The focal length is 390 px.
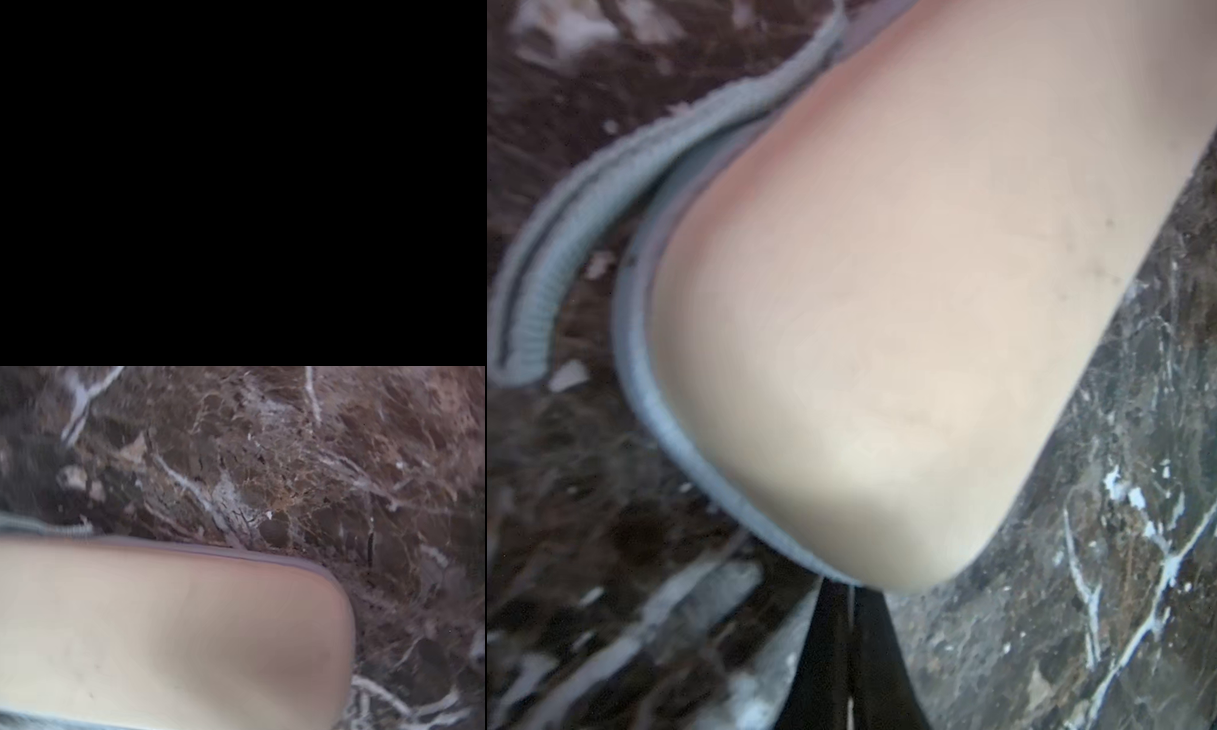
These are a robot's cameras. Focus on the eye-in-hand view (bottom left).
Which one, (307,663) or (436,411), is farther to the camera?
(436,411)

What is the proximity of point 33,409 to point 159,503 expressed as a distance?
0.086 meters

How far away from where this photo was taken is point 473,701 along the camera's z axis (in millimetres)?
196

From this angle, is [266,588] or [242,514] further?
[242,514]

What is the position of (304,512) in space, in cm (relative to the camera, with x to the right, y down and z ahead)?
(3.1, -1.6, 20.7)

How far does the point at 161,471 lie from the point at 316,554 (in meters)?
0.092

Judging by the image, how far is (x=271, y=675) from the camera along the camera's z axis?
15.3cm

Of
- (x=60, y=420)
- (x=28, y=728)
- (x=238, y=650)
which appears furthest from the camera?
(x=60, y=420)

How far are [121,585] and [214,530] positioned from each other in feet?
0.218

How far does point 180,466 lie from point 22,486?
8.7 centimetres

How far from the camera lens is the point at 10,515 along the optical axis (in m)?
0.203

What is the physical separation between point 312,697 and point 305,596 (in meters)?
0.038

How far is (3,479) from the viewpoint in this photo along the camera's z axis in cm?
20.6

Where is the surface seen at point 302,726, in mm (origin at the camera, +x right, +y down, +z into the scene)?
(24, 68, 154)

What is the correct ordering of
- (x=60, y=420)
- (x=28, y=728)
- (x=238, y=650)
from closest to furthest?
(x=238, y=650) < (x=28, y=728) < (x=60, y=420)

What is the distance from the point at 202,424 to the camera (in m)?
0.213

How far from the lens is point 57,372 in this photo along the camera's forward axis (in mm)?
215

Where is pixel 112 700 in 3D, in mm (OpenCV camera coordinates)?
(-53, 58, 148)

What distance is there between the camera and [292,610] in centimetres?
15.6

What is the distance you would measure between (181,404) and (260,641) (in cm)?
12.9

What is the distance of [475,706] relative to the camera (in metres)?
0.196

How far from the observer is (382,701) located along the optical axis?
195mm
